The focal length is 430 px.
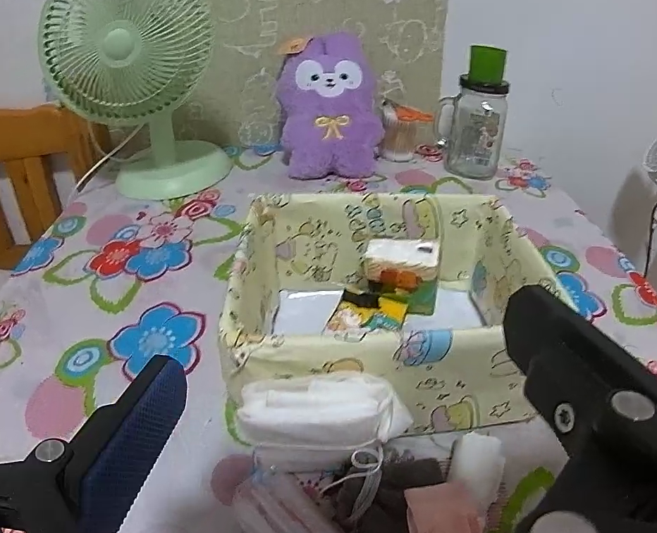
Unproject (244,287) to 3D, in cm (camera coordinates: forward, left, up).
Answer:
(24.8, 4.9, -1.3)

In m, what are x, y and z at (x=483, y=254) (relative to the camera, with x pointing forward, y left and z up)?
(0.335, -0.125, 0.009)

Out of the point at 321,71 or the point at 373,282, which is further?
the point at 321,71

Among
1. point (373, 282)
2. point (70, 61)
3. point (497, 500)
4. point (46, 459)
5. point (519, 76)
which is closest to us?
point (46, 459)

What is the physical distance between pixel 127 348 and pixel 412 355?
0.236 meters

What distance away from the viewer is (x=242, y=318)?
0.748 ft

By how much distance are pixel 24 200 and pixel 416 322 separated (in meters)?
0.754

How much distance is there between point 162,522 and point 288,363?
0.133 m

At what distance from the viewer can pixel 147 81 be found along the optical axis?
41.3 centimetres

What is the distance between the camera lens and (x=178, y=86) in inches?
17.37

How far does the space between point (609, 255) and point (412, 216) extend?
0.276 m

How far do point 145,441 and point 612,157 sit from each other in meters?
0.914

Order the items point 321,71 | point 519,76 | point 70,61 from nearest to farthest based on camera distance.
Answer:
point 70,61, point 321,71, point 519,76

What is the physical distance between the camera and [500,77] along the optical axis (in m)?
0.504

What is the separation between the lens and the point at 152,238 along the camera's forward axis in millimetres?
455

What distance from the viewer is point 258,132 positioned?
673mm

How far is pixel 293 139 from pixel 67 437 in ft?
1.451

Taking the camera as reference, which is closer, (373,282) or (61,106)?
(373,282)

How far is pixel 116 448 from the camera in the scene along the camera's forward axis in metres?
0.077

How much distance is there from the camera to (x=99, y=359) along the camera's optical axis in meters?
0.311

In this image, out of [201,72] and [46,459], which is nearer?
[46,459]

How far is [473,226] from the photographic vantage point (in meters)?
0.336

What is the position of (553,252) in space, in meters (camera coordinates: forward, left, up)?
(0.433, -0.246, 0.013)
